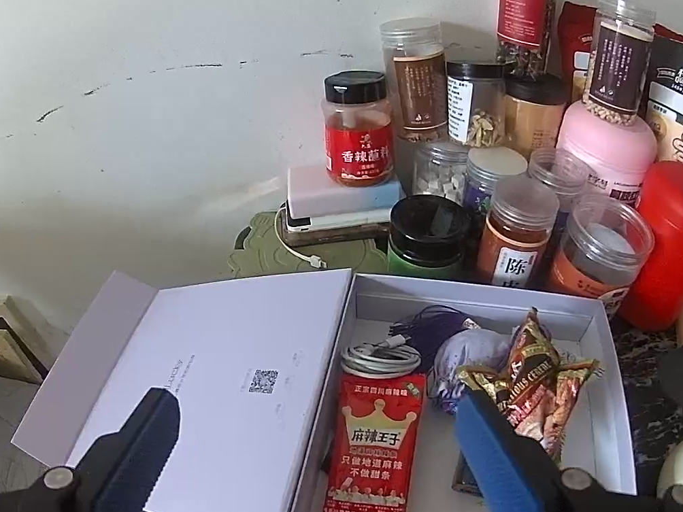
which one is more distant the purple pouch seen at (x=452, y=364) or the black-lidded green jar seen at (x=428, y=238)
The black-lidded green jar.
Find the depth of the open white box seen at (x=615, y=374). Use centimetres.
Approximately 25.8 cm.
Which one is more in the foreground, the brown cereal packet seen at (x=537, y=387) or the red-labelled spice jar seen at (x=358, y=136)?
The brown cereal packet.
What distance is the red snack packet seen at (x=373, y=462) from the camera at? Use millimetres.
Approximately 262 mm.
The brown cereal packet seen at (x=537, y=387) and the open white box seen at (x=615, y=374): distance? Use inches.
Approximately 3.9 in.
